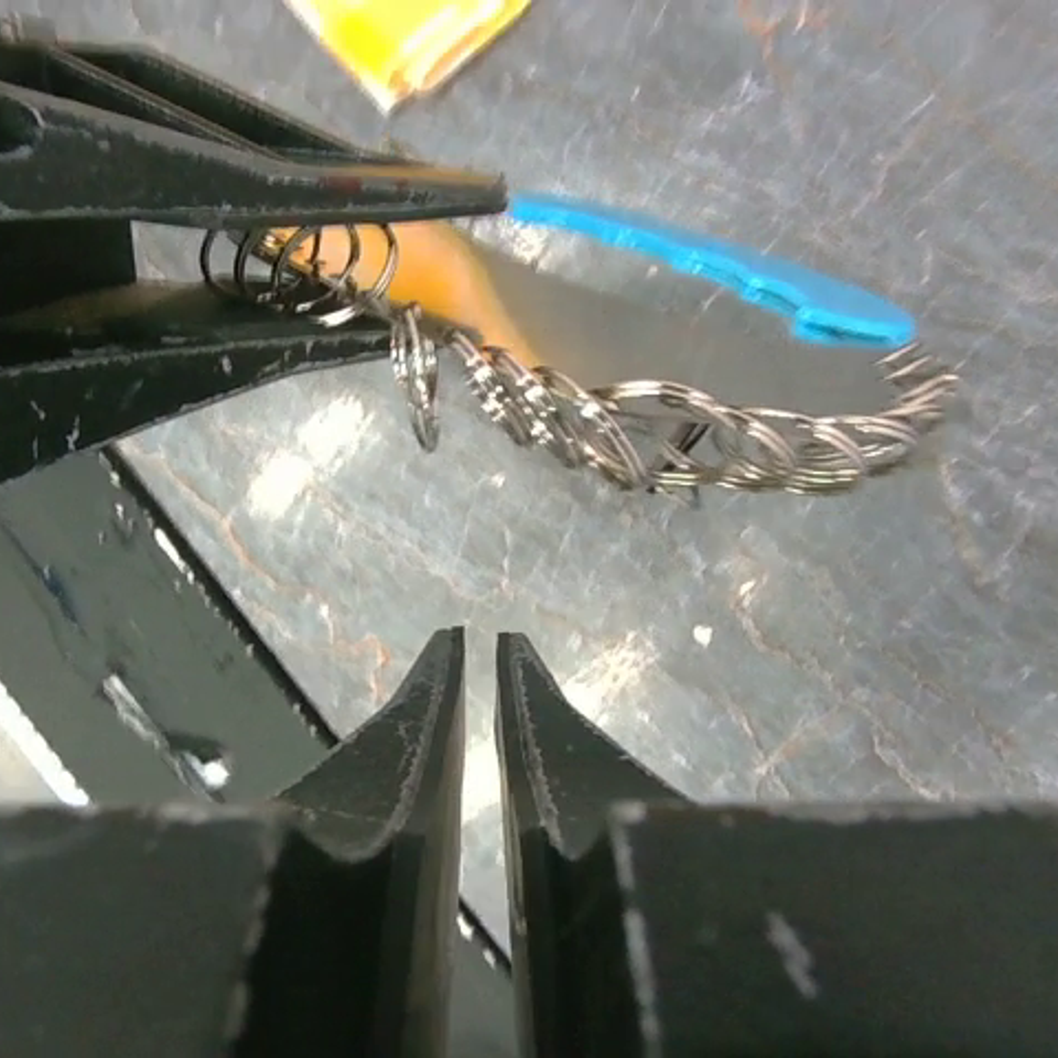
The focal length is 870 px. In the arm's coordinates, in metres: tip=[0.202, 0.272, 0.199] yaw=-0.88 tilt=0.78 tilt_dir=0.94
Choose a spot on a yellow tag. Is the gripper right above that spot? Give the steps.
Yellow tag: at (400, 45)
Spot straight below the gripper: (599, 530)
Offset right in the picture: about -0.073 m
Offset up in the picture: about 0.178 m
Picture right, in the arm's axes = (cos(yaw), sin(yaw)) = (cos(-0.88), sin(-0.88)) = (0.637, -0.771)
Picture up, in the arm's axes = (-sin(yaw), cos(yaw)) = (0.771, 0.637)
Move = offset right * picture right + offset up * picture up = -0.073 * (0.637, -0.771) + 0.178 * (0.771, 0.637) = (0.091, 0.170) m
Goal = tip + move = (0.202, 0.272) + (0.091, 0.170) = (0.293, 0.442) m
Distance to move = sqrt(0.091^2 + 0.170^2) = 0.193 m
Lined up (within 0.02 m)? 0.193 >= 0.02, so no
